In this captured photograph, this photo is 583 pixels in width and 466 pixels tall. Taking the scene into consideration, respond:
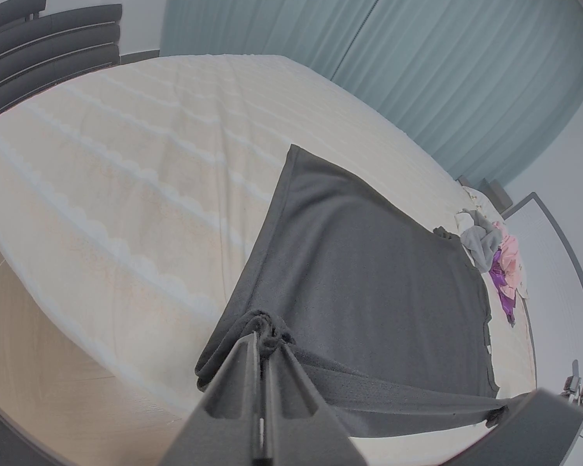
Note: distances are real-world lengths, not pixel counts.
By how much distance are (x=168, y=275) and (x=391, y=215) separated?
353mm

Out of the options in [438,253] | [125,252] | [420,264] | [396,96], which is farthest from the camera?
[396,96]

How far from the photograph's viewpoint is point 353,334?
18.7cm

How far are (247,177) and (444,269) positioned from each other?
405 millimetres

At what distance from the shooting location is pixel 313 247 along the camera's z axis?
0.22m

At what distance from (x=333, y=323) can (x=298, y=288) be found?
49 millimetres

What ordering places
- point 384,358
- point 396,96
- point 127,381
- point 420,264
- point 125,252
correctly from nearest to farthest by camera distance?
point 127,381 < point 125,252 < point 384,358 < point 420,264 < point 396,96

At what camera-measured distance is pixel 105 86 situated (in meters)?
0.21

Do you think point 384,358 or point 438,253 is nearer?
point 384,358

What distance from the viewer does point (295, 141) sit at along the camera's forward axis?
1.162ft

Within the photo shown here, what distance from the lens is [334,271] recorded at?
215mm

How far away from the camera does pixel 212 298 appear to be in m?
0.14

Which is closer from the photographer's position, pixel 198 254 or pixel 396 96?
pixel 198 254

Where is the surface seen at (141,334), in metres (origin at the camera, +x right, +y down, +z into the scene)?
(-0.101, 0.071, 0.106)

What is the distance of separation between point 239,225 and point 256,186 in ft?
0.22

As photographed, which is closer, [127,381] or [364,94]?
[127,381]

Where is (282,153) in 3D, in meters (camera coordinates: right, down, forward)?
(-0.012, -0.126, 0.310)

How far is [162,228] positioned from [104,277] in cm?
6.4

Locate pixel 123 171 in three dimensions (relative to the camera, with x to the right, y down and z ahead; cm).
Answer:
(-17.0, -6.5, 15.9)

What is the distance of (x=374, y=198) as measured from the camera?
0.34 meters

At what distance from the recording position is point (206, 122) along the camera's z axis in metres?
0.27

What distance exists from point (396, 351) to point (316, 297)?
0.394ft

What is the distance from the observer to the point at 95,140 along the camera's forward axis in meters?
0.16
